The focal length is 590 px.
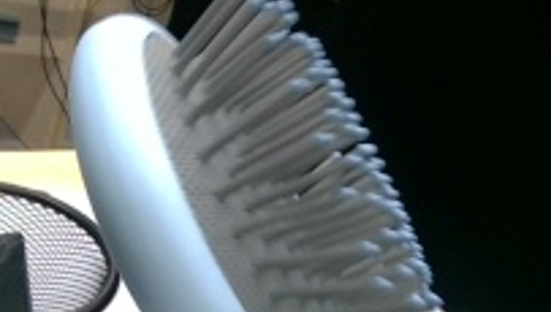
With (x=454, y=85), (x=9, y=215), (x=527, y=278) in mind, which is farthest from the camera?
(x=454, y=85)

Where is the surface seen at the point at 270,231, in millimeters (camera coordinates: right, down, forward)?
(-1, 12, 89)

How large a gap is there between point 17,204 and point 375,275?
187mm

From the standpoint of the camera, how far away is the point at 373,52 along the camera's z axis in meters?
1.455

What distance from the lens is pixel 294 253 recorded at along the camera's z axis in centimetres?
9.1

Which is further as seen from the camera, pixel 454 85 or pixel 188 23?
pixel 188 23

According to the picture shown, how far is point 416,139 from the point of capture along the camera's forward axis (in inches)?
53.80

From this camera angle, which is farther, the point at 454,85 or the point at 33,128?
the point at 33,128

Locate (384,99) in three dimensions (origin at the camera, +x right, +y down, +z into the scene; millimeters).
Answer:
(254, -131, 1434)

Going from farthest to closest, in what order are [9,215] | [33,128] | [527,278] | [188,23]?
[33,128], [188,23], [527,278], [9,215]

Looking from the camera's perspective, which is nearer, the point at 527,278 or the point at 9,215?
the point at 9,215

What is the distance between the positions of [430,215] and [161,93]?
4.292 feet

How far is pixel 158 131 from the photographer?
0.082 metres

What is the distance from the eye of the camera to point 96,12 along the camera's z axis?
5.129ft

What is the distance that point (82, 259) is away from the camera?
0.761 ft

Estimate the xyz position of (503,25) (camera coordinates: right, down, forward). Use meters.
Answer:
(0.446, -0.252, 1.217)

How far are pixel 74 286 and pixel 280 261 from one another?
16.6 cm

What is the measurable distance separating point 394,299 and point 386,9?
140.0 cm

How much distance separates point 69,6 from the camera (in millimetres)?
1499

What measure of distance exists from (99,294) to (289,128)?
0.458 ft

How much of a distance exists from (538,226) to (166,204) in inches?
47.95

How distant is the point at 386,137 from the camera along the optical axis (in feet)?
4.687

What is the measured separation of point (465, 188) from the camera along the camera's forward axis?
127.6cm
